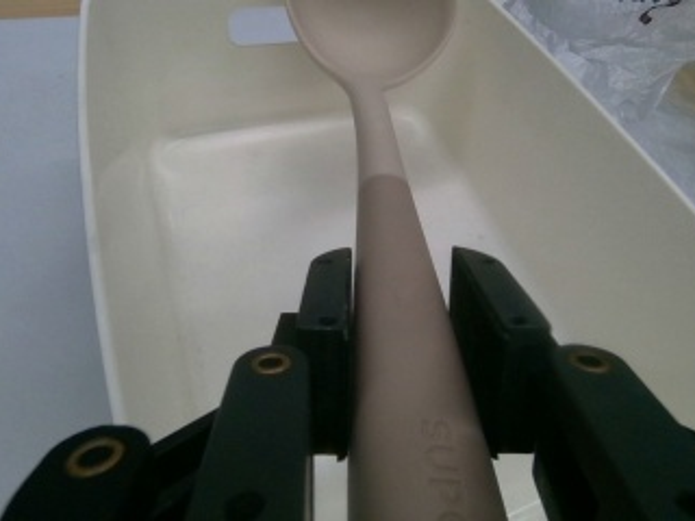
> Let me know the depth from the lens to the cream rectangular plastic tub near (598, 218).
about 21.2 centimeters
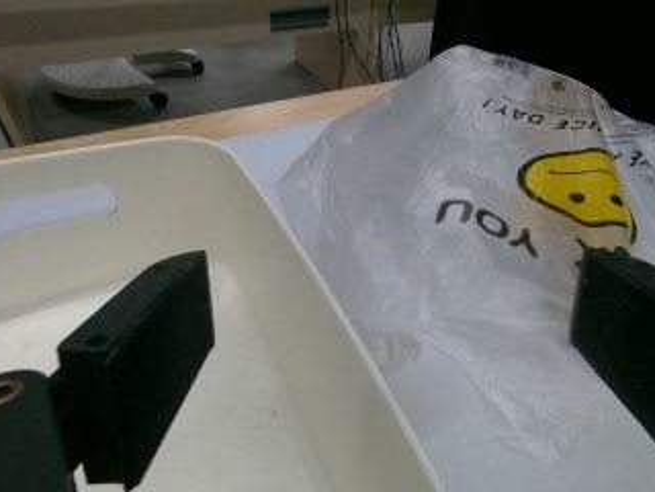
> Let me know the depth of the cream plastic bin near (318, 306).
about 17.5 centimeters
